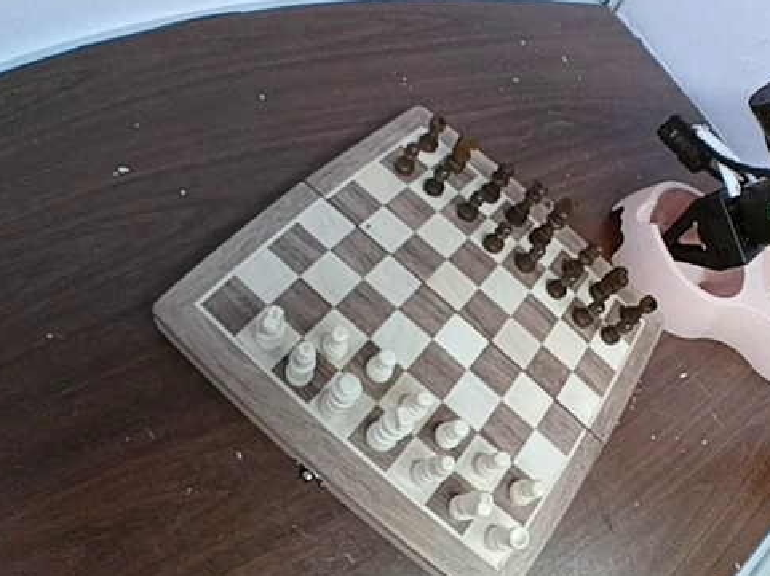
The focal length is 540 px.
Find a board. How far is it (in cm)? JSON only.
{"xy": [355, 251], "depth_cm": 36.3}
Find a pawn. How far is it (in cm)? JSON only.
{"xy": [468, 506], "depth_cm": 29.3}
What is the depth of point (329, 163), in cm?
38.5
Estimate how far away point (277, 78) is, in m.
0.436
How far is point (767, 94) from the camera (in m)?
0.325
